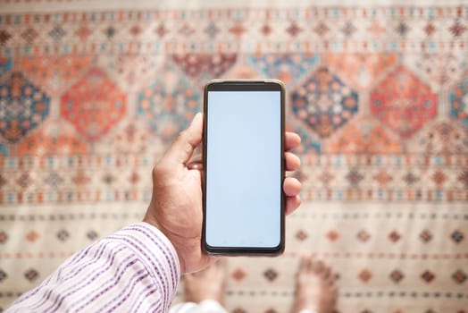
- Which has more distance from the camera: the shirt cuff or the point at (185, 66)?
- The point at (185, 66) is more distant.
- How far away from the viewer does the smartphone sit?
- Maybe 22 in.
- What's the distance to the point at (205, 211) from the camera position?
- About 22 in.
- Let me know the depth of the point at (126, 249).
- That's 20 in.
